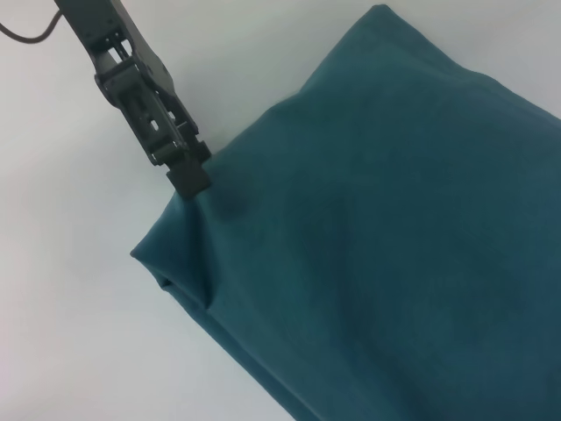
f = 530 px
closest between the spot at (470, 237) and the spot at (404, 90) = spot at (470, 237)
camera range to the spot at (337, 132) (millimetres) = 346
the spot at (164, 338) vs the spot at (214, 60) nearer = spot at (164, 338)
